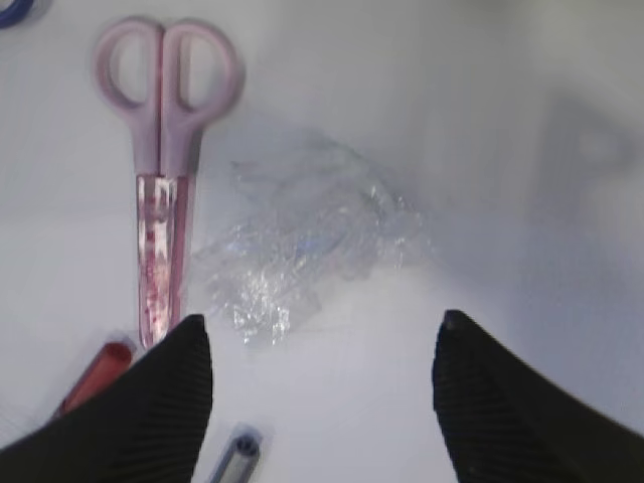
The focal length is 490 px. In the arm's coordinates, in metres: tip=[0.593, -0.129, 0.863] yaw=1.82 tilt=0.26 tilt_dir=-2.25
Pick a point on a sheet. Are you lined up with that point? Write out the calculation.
Sheet: at (313, 253)
Going straight down, the gripper lands at: (343, 251)
Offset right in the picture ≈ -0.011 m
Offset up in the picture ≈ 0.000 m
Picture right, in the arm's axes = (cos(yaw), sin(yaw)) = (cos(1.82), sin(1.82)) = (-0.247, 0.969)
Picture up, in the arm's axes = (-sin(yaw), cos(yaw)) = (-0.969, -0.247)
Move = offset right × picture right + offset up × picture up = -0.011 × (-0.247, 0.969) + 0.000 × (-0.969, -0.247) = (0.003, -0.011) m
New position = tip + move = (0.593, -0.129) + (0.003, -0.011) = (0.596, -0.140) m
Length of the move = √(0.003² + (-0.011)²) = 0.011 m
Lined up (within 0.02 m)? 0.011 < 0.02, so yes
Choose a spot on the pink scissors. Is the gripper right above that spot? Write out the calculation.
Pink scissors: at (162, 201)
Going straight down, the gripper lands at: (343, 251)
Offset right in the picture ≈ -0.069 m
Offset up in the picture ≈ 0.018 m
Picture right, in the arm's axes = (cos(yaw), sin(yaw)) = (cos(1.82), sin(1.82)) = (-0.247, 0.969)
Picture up, in the arm's axes = (-sin(yaw), cos(yaw)) = (-0.969, -0.247)
Move = offset right × picture right + offset up × picture up = -0.069 × (-0.247, 0.969) + 0.018 × (-0.969, -0.247) = (0.000, -0.071) m
New position = tip + move = (0.593, -0.129) + (0.000, -0.071) = (0.593, -0.200) m
Length of the move = √(0.000² + (-0.071)²) = 0.071 m
Lined up (within 0.02 m)? 0.071 ≥ 0.02, so no
